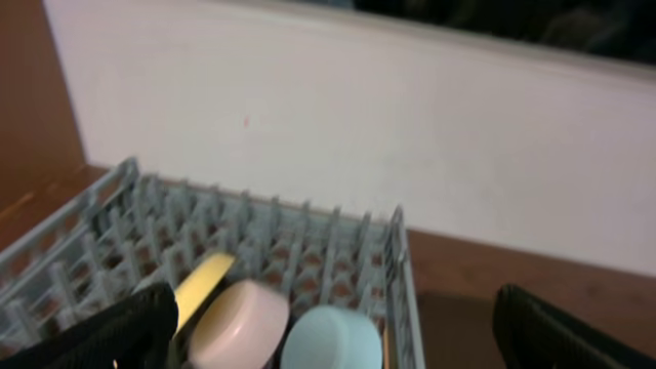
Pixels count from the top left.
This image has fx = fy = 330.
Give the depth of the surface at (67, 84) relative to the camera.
628 millimetres
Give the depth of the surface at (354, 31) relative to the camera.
524 millimetres
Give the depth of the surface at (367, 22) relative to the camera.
519 millimetres
